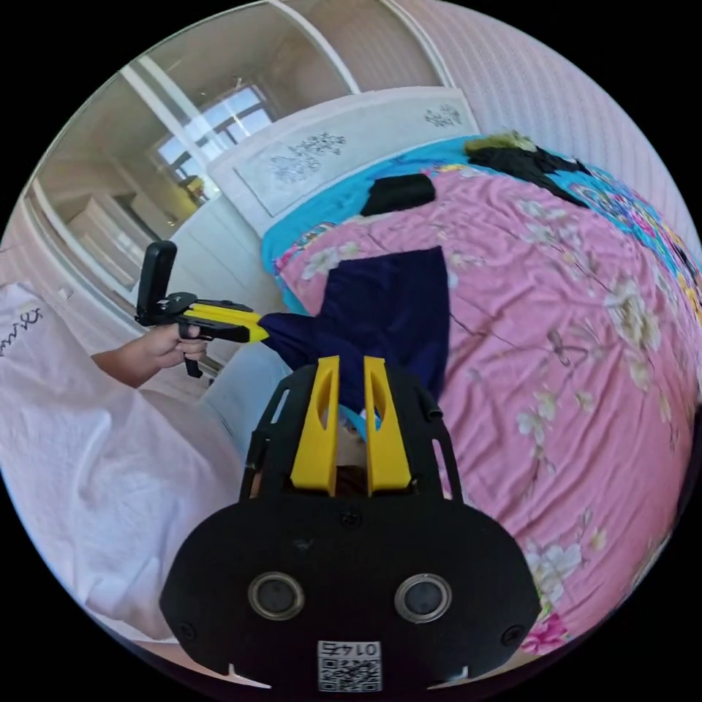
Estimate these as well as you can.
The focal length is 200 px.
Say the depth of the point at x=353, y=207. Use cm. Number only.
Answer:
64.1
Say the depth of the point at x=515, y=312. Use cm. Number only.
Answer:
24.0
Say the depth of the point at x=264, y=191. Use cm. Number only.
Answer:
71.4
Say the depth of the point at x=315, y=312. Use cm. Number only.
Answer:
42.8
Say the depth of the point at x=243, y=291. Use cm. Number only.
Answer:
106.1
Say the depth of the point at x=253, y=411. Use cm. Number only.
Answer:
32.8
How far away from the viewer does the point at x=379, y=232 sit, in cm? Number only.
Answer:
46.1
